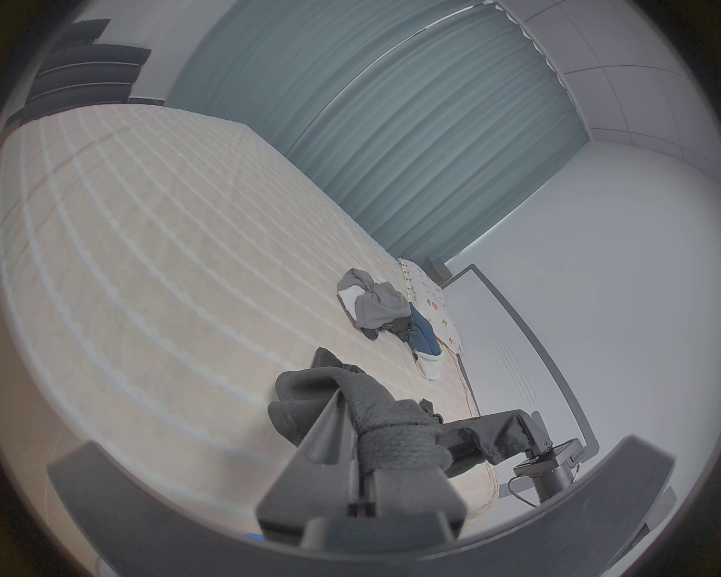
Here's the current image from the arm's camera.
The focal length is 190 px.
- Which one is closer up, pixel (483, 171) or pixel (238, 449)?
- pixel (238, 449)
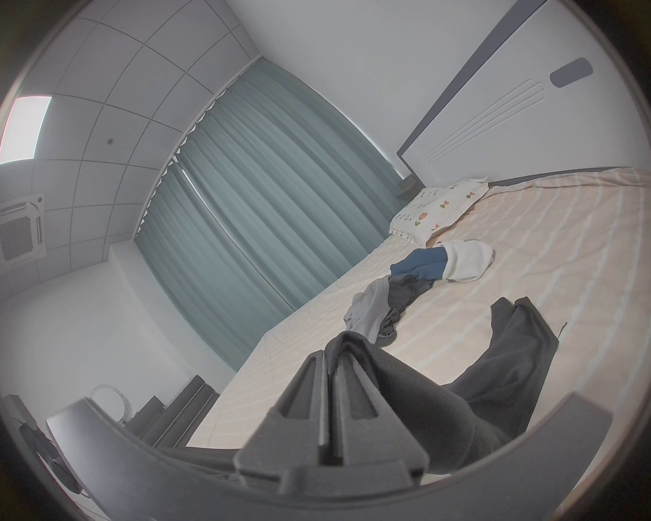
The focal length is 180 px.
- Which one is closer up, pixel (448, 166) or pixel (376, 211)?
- pixel (448, 166)
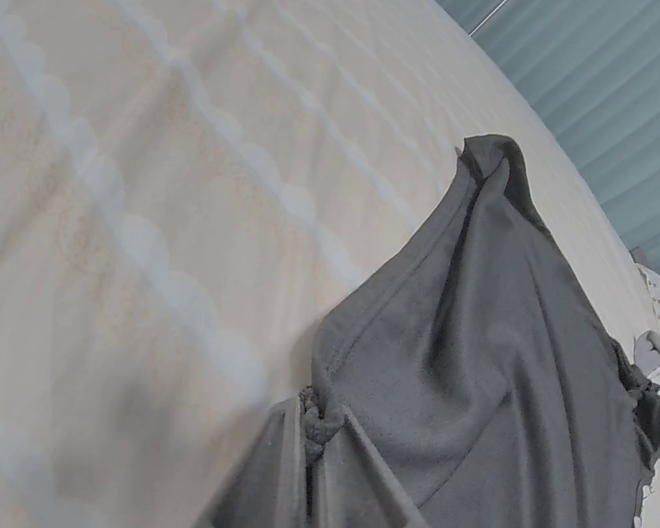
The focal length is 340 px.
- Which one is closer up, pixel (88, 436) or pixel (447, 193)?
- pixel (88, 436)
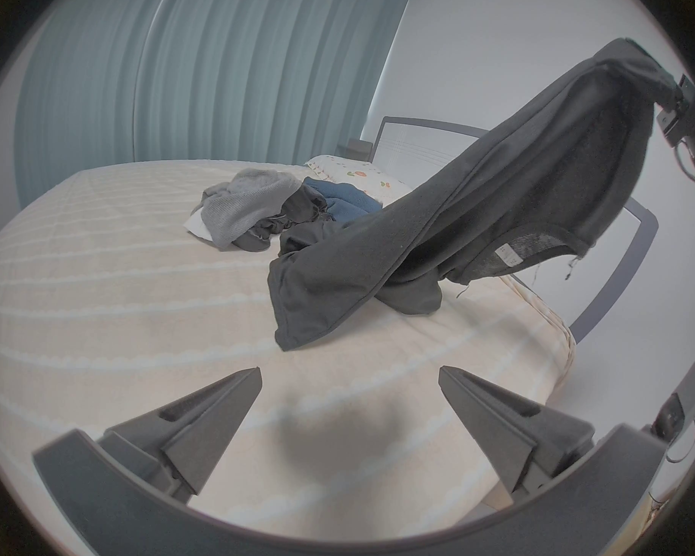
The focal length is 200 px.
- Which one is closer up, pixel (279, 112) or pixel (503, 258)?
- pixel (503, 258)
